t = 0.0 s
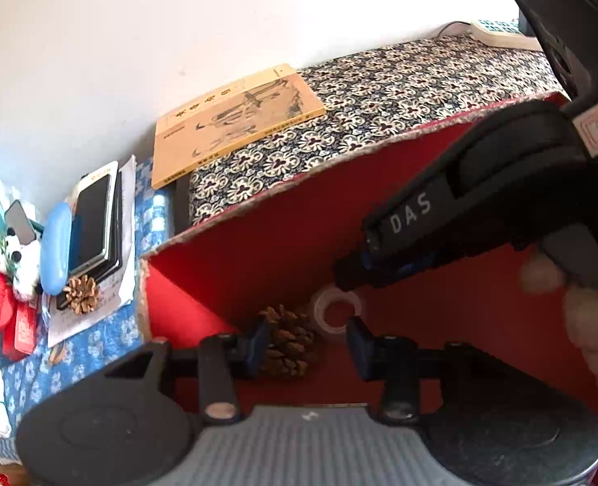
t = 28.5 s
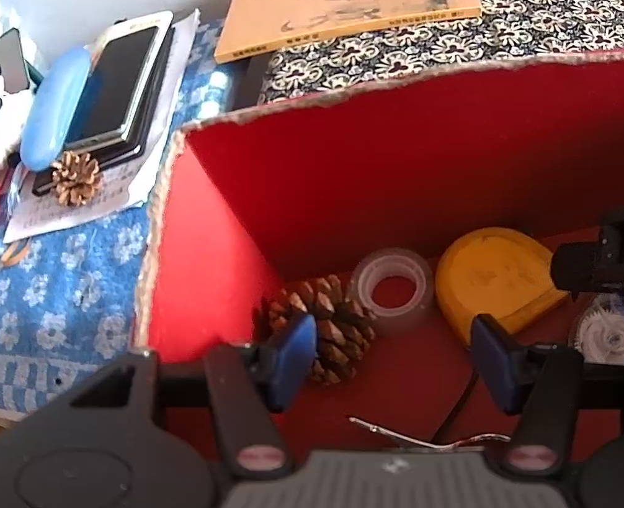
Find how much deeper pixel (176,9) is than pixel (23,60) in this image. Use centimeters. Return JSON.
{"value_cm": 8.1}
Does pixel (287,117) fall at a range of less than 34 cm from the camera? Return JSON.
{"value": true}
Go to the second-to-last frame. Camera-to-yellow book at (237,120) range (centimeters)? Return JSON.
{"value_cm": 38.3}
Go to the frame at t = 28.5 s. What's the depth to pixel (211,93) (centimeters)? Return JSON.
{"value_cm": 39.9}
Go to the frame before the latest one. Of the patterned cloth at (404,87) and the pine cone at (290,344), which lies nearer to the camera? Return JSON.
{"value": "pine cone"}
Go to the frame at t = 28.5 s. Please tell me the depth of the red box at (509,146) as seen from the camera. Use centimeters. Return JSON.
{"value_cm": 17.1}
